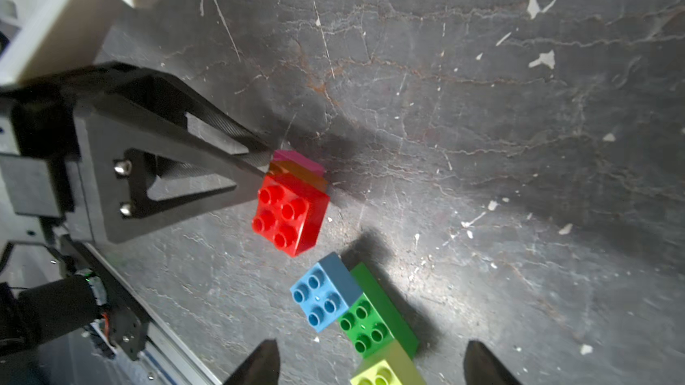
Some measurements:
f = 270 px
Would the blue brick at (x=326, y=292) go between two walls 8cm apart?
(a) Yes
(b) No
a
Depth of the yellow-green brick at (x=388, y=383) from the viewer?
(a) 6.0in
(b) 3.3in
a
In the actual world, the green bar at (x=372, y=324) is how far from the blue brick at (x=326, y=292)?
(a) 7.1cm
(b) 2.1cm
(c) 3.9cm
c
